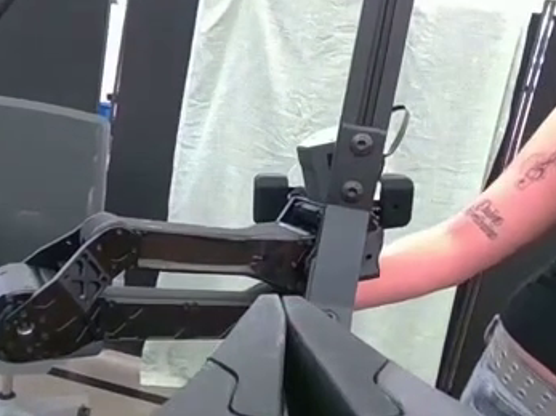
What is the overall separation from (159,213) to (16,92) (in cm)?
89.4

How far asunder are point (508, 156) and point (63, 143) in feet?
5.376

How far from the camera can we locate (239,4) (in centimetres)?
210.4

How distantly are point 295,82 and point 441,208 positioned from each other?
29.84 inches

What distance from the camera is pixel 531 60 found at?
2.016 metres

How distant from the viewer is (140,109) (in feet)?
7.433

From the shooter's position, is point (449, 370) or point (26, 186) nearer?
point (26, 186)

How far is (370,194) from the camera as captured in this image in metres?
0.224

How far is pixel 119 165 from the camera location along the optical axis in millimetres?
2308

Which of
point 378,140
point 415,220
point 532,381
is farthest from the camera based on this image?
point 415,220

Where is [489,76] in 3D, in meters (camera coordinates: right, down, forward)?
(0.772, -0.485, 2.005)

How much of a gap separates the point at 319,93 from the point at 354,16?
31.7 cm

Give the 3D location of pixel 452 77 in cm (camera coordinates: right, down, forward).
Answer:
(64.7, -48.8, 202.7)

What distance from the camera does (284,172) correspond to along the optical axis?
2140 mm

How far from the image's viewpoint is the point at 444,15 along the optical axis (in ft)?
6.617

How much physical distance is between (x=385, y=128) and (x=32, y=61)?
8.126ft

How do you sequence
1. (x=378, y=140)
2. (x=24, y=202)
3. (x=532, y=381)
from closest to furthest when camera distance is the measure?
1. (x=378, y=140)
2. (x=532, y=381)
3. (x=24, y=202)

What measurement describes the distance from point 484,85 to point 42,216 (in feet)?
5.452

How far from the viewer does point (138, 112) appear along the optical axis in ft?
7.443

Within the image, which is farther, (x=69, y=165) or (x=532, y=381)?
(x=69, y=165)

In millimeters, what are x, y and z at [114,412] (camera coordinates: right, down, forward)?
(-667, 832, 2021)

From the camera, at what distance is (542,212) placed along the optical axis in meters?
0.580
